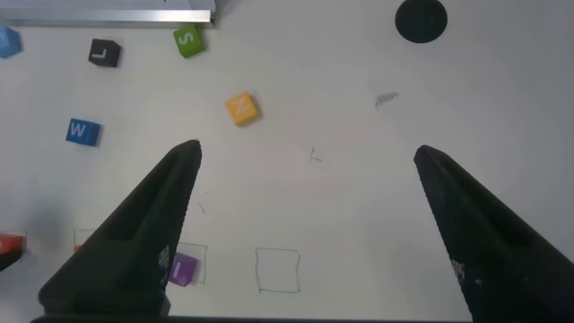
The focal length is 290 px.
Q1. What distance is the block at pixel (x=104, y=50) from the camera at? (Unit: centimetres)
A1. Approx. 36.0 cm.

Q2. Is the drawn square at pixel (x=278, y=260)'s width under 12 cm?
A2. Yep.

